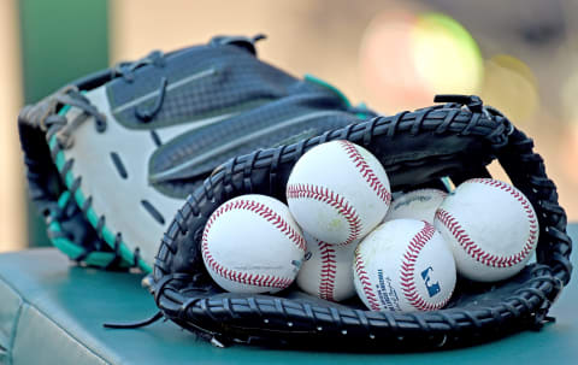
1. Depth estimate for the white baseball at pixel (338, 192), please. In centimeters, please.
I'd estimate 91.0 cm.
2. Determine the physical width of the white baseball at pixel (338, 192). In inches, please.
Best guess: 2.8 in.
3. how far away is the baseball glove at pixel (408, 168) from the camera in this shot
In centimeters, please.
The depth is 99.8 cm.
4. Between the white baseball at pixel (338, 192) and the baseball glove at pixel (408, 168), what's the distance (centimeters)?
Around 10.5 cm, point to point.
